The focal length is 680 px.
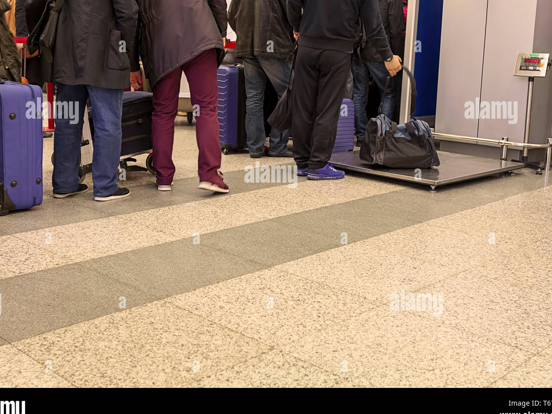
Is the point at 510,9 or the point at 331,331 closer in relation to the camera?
the point at 331,331

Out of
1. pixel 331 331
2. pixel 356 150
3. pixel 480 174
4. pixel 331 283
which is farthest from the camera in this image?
pixel 356 150

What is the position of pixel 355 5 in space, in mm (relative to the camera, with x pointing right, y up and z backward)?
(563, 1424, -4770)

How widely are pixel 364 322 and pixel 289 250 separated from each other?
93 cm

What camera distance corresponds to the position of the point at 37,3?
408 centimetres

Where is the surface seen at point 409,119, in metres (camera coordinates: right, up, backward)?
(1.06, 0.70, -5.39)

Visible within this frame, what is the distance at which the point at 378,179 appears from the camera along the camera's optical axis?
16.9 feet

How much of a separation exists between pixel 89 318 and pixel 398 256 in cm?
151

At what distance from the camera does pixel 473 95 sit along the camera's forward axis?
6.07 metres

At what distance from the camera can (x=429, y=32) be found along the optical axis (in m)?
6.87

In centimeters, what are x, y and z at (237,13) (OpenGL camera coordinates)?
(-33, 169, -589)

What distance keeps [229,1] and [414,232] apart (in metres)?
6.12

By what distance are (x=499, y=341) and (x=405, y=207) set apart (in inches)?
79.9

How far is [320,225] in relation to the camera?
12.5 ft

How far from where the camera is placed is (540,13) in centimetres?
560

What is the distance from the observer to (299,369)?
6.82 feet

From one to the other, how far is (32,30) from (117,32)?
1.86 ft

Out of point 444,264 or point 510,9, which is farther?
point 510,9

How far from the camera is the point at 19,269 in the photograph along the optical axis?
293cm

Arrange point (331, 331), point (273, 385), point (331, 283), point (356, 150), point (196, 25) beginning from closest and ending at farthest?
1. point (273, 385)
2. point (331, 331)
3. point (331, 283)
4. point (196, 25)
5. point (356, 150)

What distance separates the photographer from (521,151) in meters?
5.86

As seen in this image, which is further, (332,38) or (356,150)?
(356,150)

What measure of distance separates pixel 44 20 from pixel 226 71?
2.27 m
